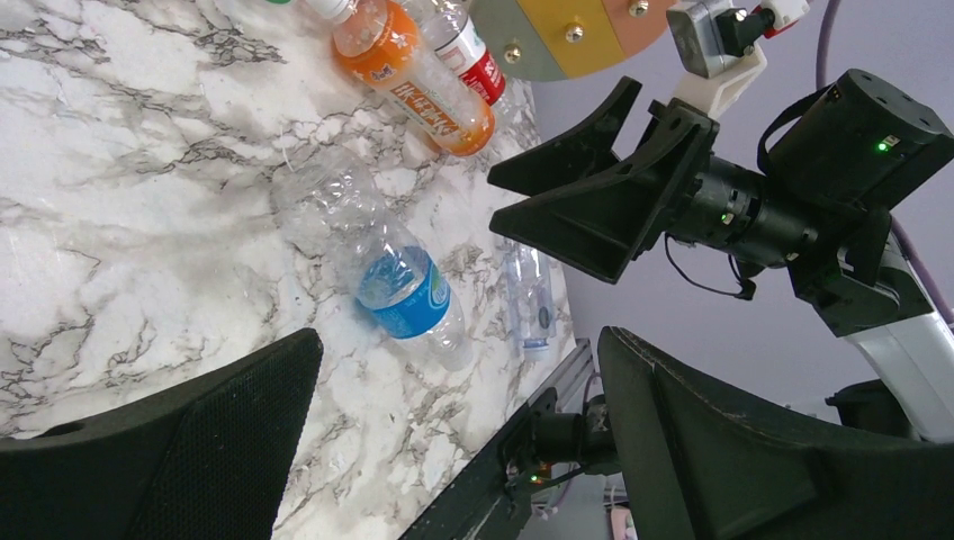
1. Do you disagree or agree: the gripper isn't to the left of the orange bottle at (383, 51) in the wrist camera image.
[A] disagree
[B] agree
B
2. As seen from the camera, a string stretched from the gripper to the blue-labelled bottle at (339, 224) would run in which direction, left or right?
[A] left
[B] right
A
